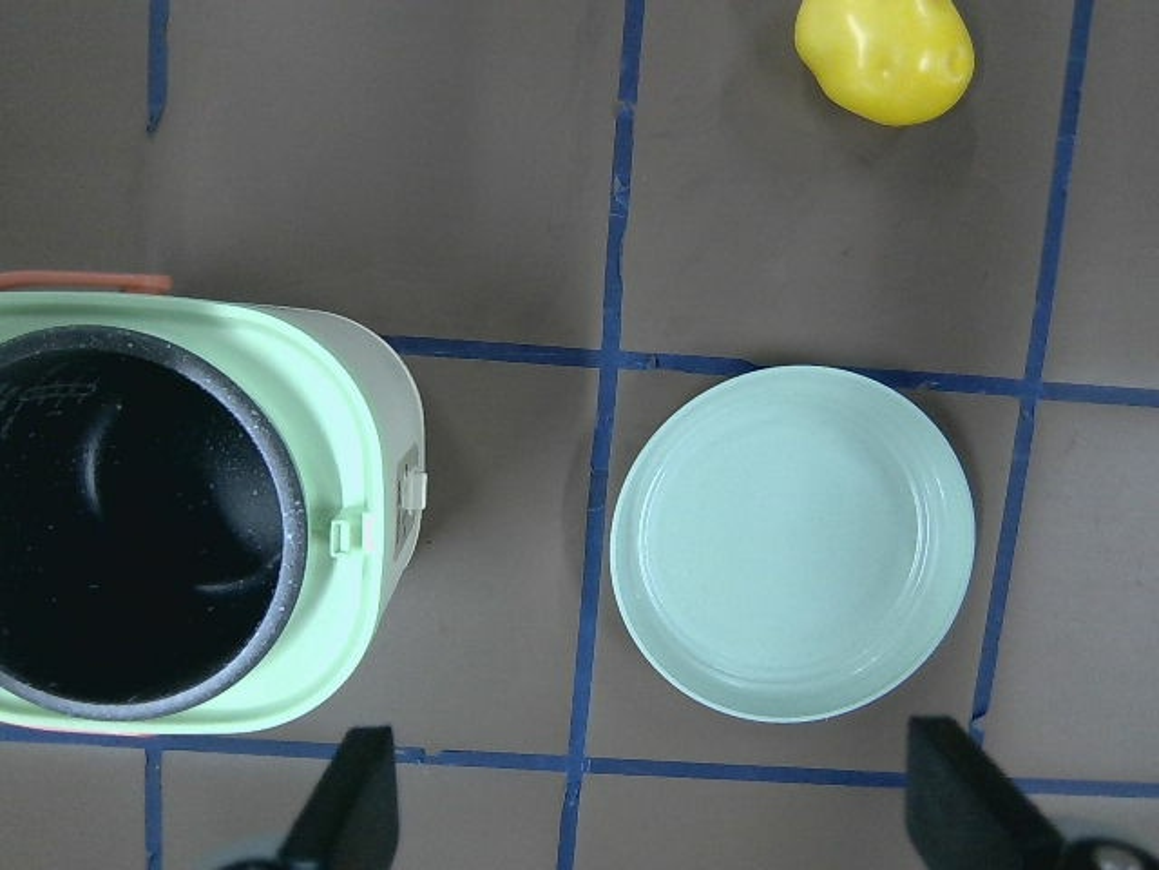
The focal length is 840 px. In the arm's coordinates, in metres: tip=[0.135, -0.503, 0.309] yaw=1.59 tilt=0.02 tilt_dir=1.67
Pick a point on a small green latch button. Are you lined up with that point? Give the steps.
Small green latch button: at (344, 535)
Going straight down, the gripper lands at: (594, 487)
Gap right in the picture ~ -0.092 m
Gap up in the picture ~ 0.014 m (as if seen from straight overhead; perspective puts the point's pixel below the landing spot)
Picture right, in the arm's axes = (cos(yaw), sin(yaw)) = (cos(1.59), sin(1.59)) = (-0.019, 1.000)
Picture up, in the arm's axes = (-sin(yaw), cos(yaw)) = (-1.000, -0.019)
Move = gap right * picture right + gap up * picture up = -0.092 * (-0.019, 1.000) + 0.014 * (-1.000, -0.019) = (-0.012, -0.092) m
Goal = tip + move = (0.135, -0.503) + (-0.012, -0.092) = (0.123, -0.595) m
Length of the move = sqrt((-0.012)**2 + (-0.092)**2) = 0.093 m
Lined up (within 0.02 m)? 0.093 >= 0.02, so no
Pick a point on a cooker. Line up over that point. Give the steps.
Cooker: at (183, 510)
Going straight down, the gripper lands at: (594, 487)
Gap right in the picture ~ -0.205 m
Gap up in the picture ~ 0.001 m
Picture right, in the arm's axes = (cos(yaw), sin(yaw)) = (cos(1.59), sin(1.59)) = (-0.019, 1.000)
Picture up, in the arm's axes = (-sin(yaw), cos(yaw)) = (-1.000, -0.019)
Move = gap right * picture right + gap up * picture up = -0.205 * (-0.019, 1.000) + 0.001 * (-1.000, -0.019) = (0.003, -0.205) m
Goal = tip + move = (0.135, -0.503) + (0.003, -0.205) = (0.138, -0.708) m
Length of the move = sqrt(0.003**2 + (-0.205)**2) = 0.205 m
Lined up before the move (within 0.02 m)? 0.205 >= 0.02, so no
